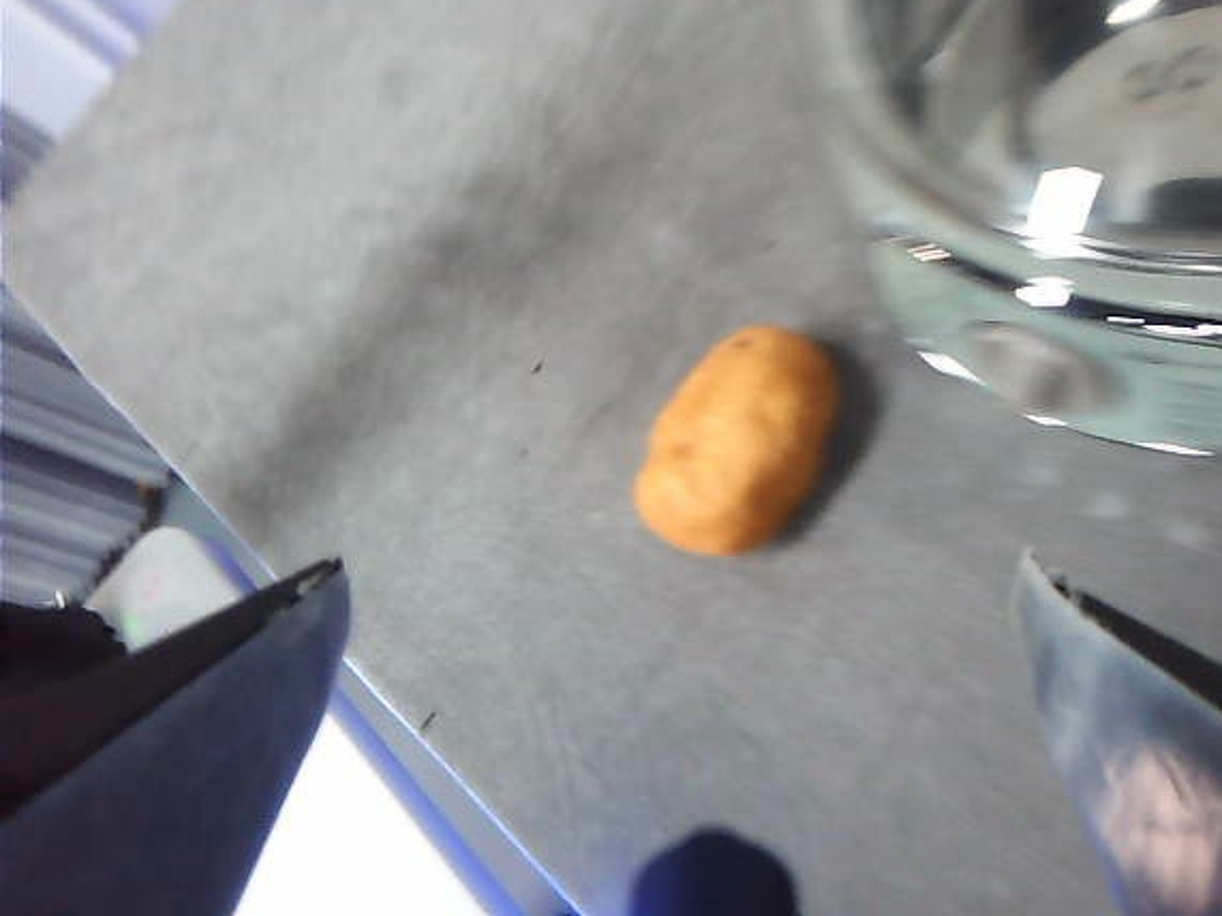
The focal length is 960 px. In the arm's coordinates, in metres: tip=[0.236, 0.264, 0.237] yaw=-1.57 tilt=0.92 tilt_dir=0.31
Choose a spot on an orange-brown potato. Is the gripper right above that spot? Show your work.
Orange-brown potato: at (739, 435)
Spot straight below the gripper: (945, 776)
Error right in the image ≈ -0.052 m
Error up in the image ≈ 0.107 m
Image right, in the arm's axes = (cos(yaw), sin(yaw)) = (cos(-1.57), sin(-1.57)) = (0.001, -1.000)
Image up, in the arm's axes = (-sin(yaw), cos(yaw)) = (1.000, 0.001)
Move = error right · image right + error up · image up = -0.052 · (0.001, -1.000) + 0.107 · (1.000, 0.001) = (0.107, 0.052) m
Goal = tip + move = (0.236, 0.264) + (0.107, 0.052) = (0.343, 0.316) m
Length of the move = √(0.107² + 0.052²) = 0.119 m
Lined up (within 0.02 m)? 0.119 ≥ 0.02, so no
